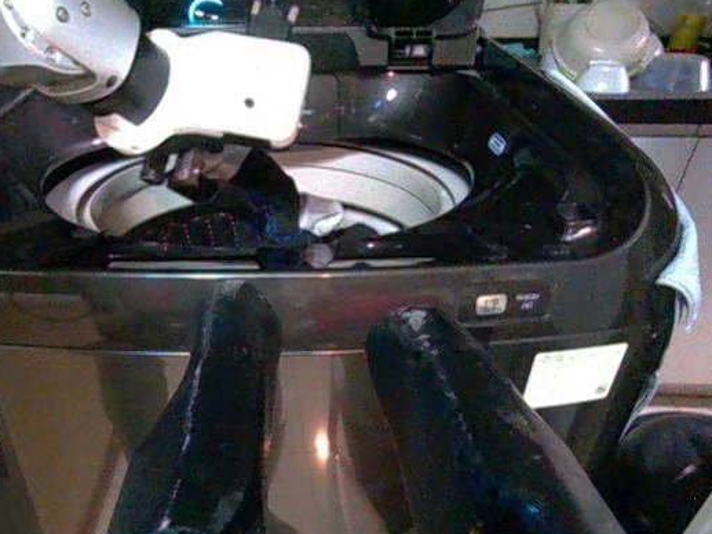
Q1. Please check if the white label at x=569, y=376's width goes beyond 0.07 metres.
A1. No.

